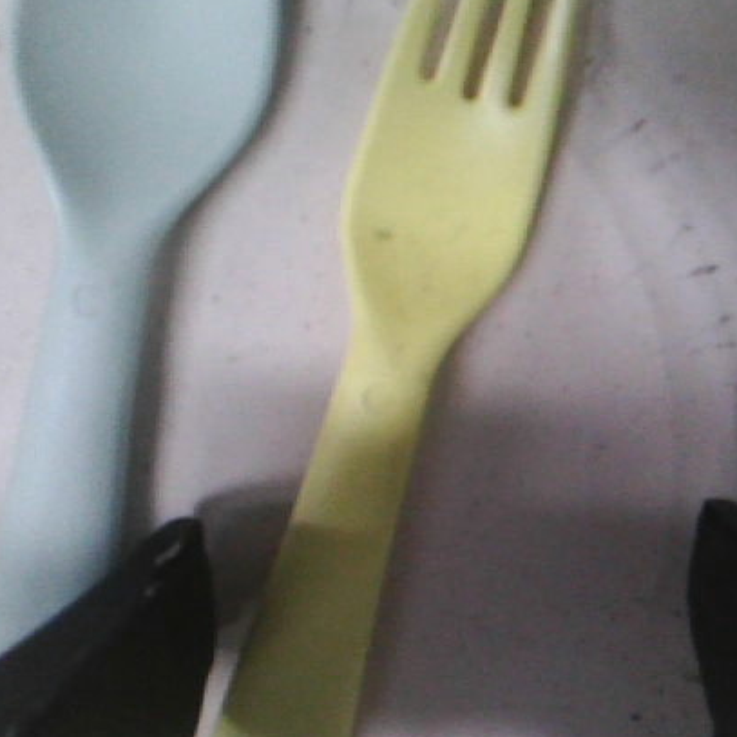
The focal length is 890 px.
Operator: If I put my fingers on the right side of the pale blue spoon near (147, 20), from the camera's view, are they between the pale blue spoon near (147, 20) and the fork near (448, 171)?
Robot: yes
Operator: After turning the image 90 degrees clockwise, is the pale blue spoon near (147, 20) above or below the fork near (448, 171)?
Robot: above
